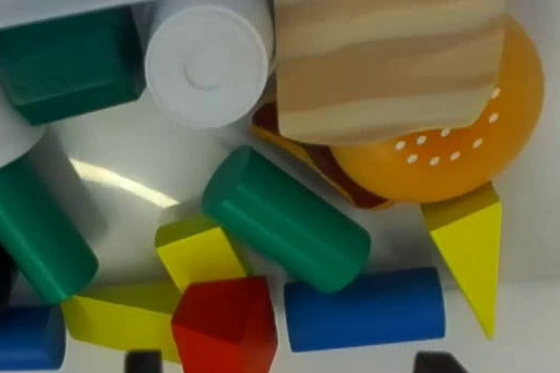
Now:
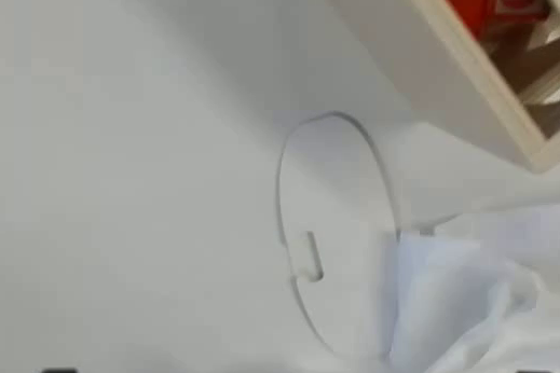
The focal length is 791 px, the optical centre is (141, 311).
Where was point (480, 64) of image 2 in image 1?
out of view
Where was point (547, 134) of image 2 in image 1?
out of view
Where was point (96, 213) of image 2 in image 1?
out of view
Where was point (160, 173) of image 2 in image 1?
out of view
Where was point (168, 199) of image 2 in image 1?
out of view
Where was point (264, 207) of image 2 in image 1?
out of view
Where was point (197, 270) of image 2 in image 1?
out of view
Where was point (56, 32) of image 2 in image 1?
out of view
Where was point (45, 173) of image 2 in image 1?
out of view
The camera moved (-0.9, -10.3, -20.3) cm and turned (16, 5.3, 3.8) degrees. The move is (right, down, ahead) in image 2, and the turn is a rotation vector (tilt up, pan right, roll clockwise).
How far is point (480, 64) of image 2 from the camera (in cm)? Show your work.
Match in image 1: out of view, so can't triangulate
Estimated depth ≈ 28.9 cm
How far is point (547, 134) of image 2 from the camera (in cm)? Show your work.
Match in image 1: out of view, so can't triangulate
Estimated depth ≈ 29.7 cm
